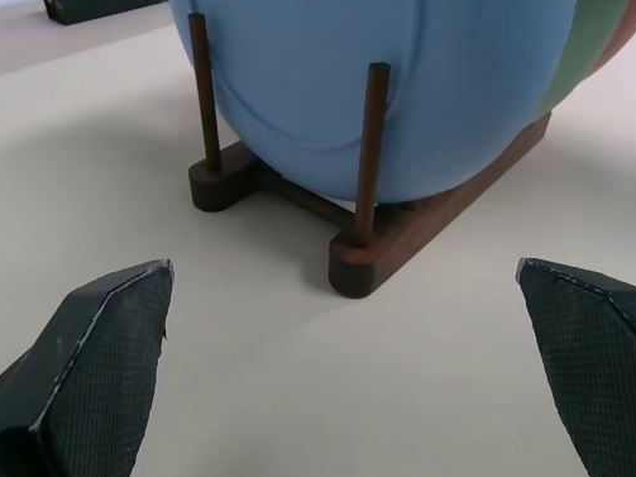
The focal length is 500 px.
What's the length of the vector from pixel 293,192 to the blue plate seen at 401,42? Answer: Approximately 11.1 centimetres
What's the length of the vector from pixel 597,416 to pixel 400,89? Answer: Approximately 12.7 centimetres
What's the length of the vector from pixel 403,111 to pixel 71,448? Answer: Approximately 15.4 centimetres
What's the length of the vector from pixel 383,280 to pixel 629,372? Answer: Approximately 15.4 centimetres
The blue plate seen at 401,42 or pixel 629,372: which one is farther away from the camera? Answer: The blue plate seen at 401,42
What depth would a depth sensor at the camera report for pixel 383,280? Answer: Approximately 22.3 centimetres
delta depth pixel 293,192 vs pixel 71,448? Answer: Approximately 20.1 centimetres
